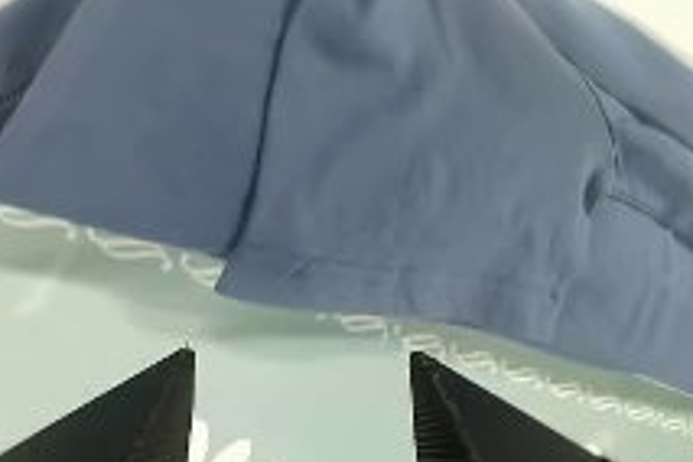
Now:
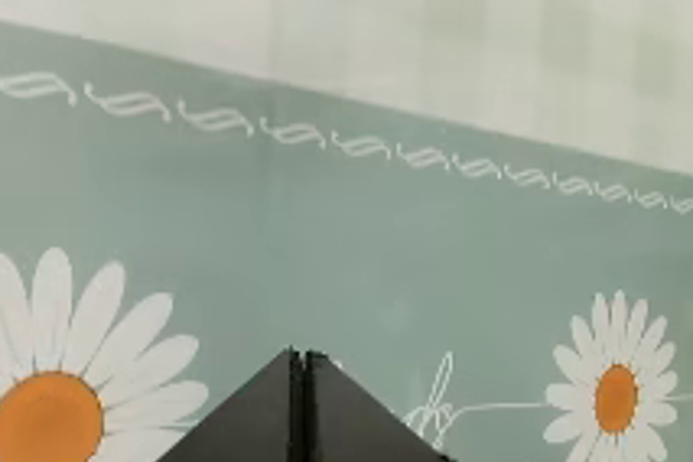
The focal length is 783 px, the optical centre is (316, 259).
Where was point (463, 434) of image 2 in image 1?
out of view
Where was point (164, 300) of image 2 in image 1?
out of view
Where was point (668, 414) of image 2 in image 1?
out of view
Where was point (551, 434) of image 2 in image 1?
out of view
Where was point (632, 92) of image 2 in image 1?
out of view
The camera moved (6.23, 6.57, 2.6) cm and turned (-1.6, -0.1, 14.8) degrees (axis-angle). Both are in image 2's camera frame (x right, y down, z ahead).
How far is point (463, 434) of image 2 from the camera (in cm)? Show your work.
In image 1: out of view, so can't triangulate
Estimated depth ≈ 37.7 cm
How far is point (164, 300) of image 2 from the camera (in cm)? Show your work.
In image 1: out of view, so can't triangulate
Estimated depth ≈ 29.2 cm
